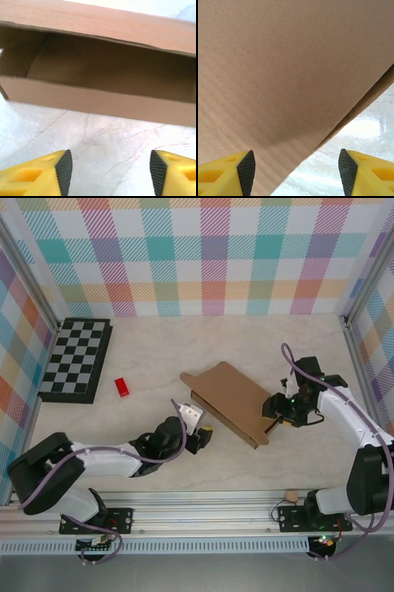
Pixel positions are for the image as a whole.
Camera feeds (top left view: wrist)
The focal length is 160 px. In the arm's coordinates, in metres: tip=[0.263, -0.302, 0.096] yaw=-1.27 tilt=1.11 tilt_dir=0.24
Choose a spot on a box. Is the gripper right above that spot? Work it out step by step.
Box: at (112, 77)
Spot straight below the gripper: (100, 183)
Gap right in the image ≈ 0.012 m
Gap up in the image ≈ 0.137 m
Image right, in the arm's axes = (cos(yaw), sin(yaw)) = (cos(-1.27), sin(-1.27)) = (0.296, -0.955)
Image up, in the arm's axes = (-sin(yaw), cos(yaw)) = (0.955, 0.296)
Move = gap right * image right + gap up * image up = 0.012 * (0.296, -0.955) + 0.137 * (0.955, 0.296) = (0.134, 0.029) m
New position = tip + move = (0.263, -0.302) + (0.134, 0.029) = (0.397, -0.273) m
Distance to move = sqrt(0.134^2 + 0.029^2) = 0.137 m
Lined up (within 0.02 m)? 0.137 >= 0.02, so no
